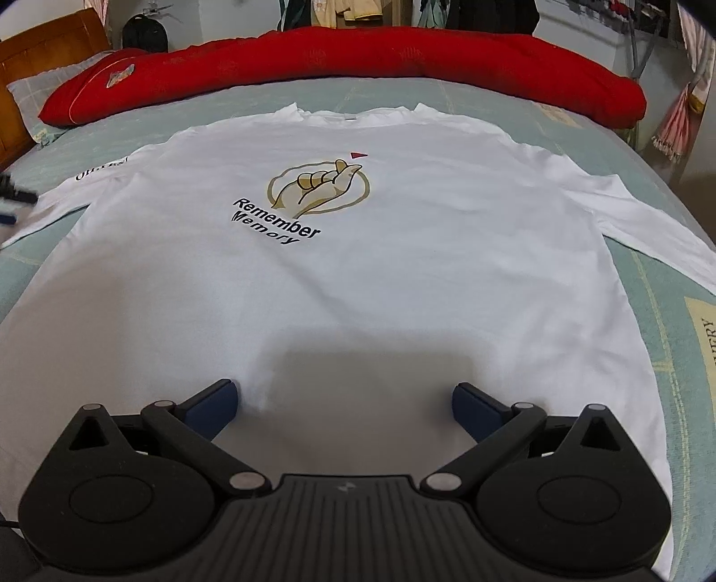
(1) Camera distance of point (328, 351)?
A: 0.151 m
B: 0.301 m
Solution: A
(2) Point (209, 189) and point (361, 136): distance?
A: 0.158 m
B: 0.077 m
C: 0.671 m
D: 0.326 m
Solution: A
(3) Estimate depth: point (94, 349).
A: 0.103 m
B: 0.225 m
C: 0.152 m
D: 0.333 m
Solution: C
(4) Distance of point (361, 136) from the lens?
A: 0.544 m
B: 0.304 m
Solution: B
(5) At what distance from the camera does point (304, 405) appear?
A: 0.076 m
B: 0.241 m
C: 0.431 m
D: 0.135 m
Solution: D
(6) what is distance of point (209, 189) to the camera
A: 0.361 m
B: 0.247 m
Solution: B
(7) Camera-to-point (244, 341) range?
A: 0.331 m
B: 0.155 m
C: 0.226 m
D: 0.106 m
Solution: B
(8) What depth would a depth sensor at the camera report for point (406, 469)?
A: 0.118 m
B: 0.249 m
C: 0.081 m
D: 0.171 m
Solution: A
